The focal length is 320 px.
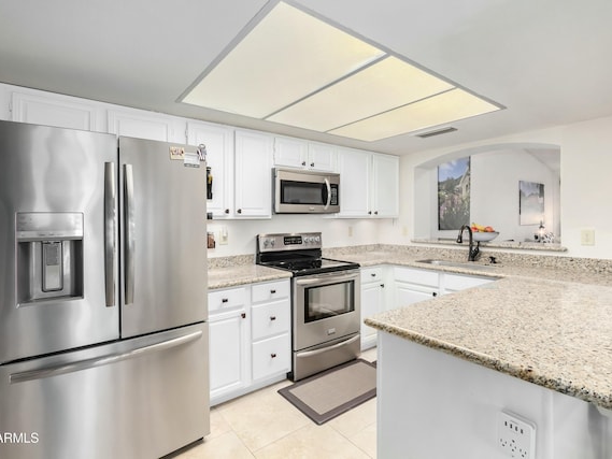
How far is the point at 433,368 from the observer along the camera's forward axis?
1050 millimetres

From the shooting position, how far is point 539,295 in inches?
61.6

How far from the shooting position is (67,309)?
1480 mm

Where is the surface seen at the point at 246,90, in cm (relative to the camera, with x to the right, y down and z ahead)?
(-36, -85, 199)

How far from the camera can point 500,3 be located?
1198 millimetres

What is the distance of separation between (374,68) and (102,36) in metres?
1.29

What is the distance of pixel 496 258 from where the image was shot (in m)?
3.22

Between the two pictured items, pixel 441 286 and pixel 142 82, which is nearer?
pixel 142 82

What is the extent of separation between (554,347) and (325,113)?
2.00m

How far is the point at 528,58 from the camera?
1.60 meters

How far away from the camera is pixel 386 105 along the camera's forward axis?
228 centimetres

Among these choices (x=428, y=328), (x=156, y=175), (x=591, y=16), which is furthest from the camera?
(x=156, y=175)

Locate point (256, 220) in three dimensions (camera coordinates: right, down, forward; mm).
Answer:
(-477, -83, 3124)

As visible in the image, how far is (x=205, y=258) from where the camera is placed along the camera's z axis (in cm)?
194

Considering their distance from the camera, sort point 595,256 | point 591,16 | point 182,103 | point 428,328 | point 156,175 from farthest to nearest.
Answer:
point 595,256 > point 182,103 > point 156,175 > point 591,16 > point 428,328

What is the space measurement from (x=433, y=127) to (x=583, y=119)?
1124 mm

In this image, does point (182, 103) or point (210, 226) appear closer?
point (182, 103)

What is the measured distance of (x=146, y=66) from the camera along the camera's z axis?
1679mm

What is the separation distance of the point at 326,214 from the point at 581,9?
2.35m

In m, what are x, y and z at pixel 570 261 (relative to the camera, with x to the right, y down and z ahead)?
(2.24, 0.27, 2.74)

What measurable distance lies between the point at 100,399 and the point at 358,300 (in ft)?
7.04

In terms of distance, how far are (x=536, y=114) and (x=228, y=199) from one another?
8.08 feet

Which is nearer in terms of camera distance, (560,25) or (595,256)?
(560,25)
